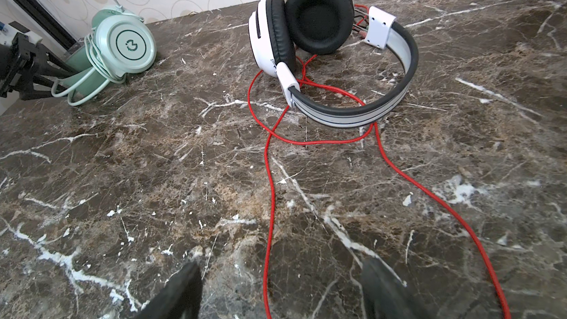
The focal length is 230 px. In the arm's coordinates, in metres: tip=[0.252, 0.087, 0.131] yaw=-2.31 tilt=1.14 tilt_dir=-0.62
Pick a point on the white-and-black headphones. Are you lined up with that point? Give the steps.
White-and-black headphones: at (311, 20)
Going straight down, the gripper lands at: (319, 299)
Offset right in the picture ≈ 0.031 m, ignoring height (the point only appears left of the landing spot because of the viewpoint)
Offset up in the picture ≈ 0.309 m
Picture right, in the arm's axes = (cos(yaw), sin(yaw)) = (cos(-2.31), sin(-2.31)) = (-0.674, -0.739)
Picture up, in the arm's axes = (-sin(yaw), cos(yaw)) = (0.739, -0.674)
Move = offset right * picture right + offset up * picture up = 0.031 * (-0.674, -0.739) + 0.309 * (0.739, -0.674) = (0.207, -0.231) m
Goal = tip + move = (0.252, 0.087) + (0.207, -0.231) = (0.459, -0.144) m
Distance to move = sqrt(0.207^2 + (-0.231)^2) = 0.310 m
Lined up (within 0.02 m)? 0.310 >= 0.02, so no
